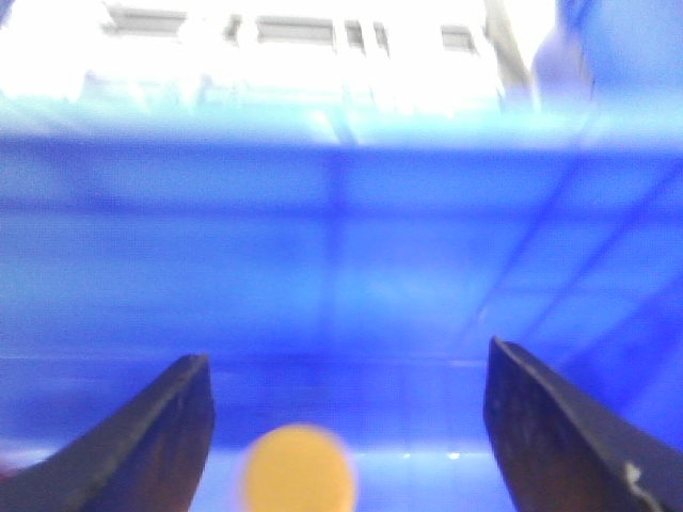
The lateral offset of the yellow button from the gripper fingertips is 16 millimeters left.
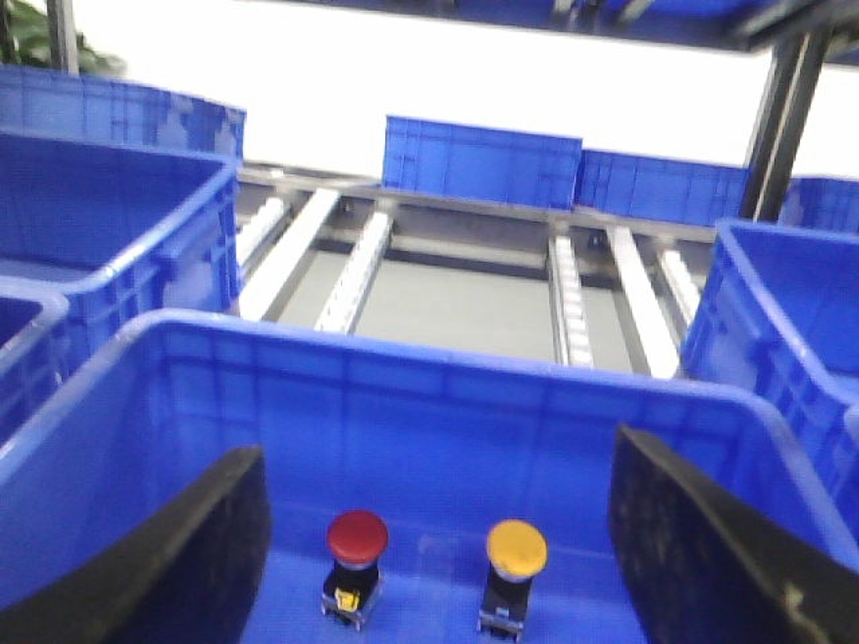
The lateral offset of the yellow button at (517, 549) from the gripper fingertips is 54 millimeters right.
